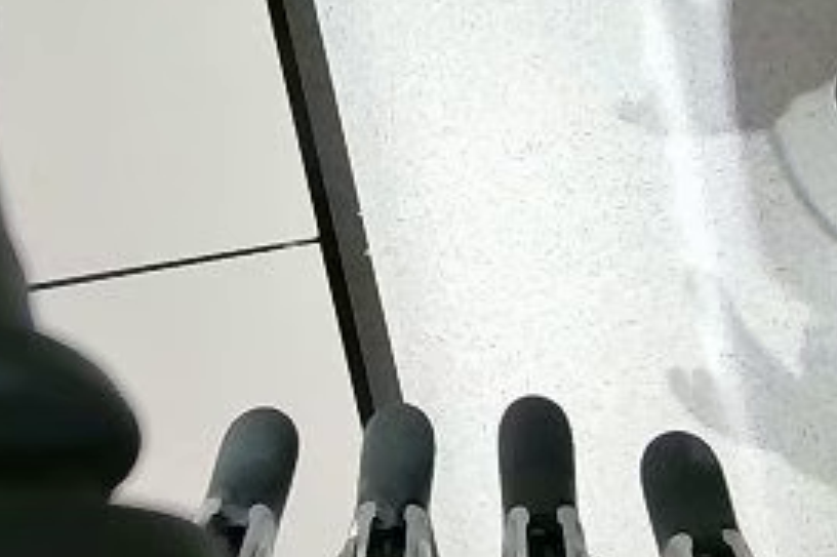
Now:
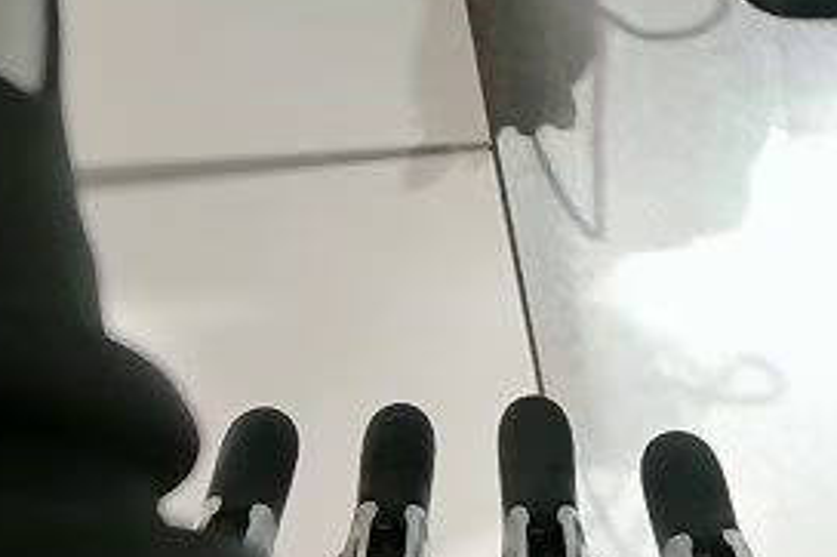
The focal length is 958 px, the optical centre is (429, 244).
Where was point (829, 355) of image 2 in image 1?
[632, 399]
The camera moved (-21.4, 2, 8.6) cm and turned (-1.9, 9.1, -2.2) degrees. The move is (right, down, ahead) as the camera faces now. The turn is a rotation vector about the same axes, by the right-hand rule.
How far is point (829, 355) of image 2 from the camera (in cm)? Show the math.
In image 1: (632, 399)
Lens distortion: small
With the camera's turn undone = (632, 399) rotated by (1.9, -9.1, 2.2) degrees = (471, 368)
Disparity in x = 471 - 829 = -358 px
Pixels from centre = 471 - 429 = 42 px
Depth = (focal length × move right - pixels from centre × move ahead) / disparity = (958 × (-21.4) - 42 × 8.6) / (-358) = (-20501.2 - 361.2) / (-358) = -20862.4 / (-358) = 58.3 cm
